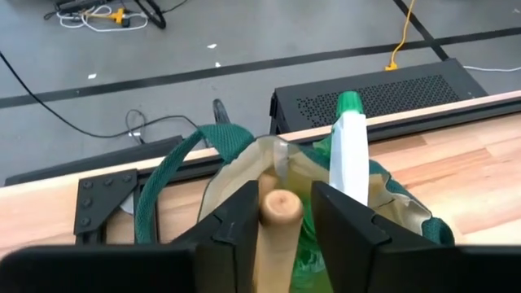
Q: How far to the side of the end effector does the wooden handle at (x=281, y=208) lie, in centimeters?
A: 0.3cm to the left to line up with the wooden handle at (x=281, y=208).
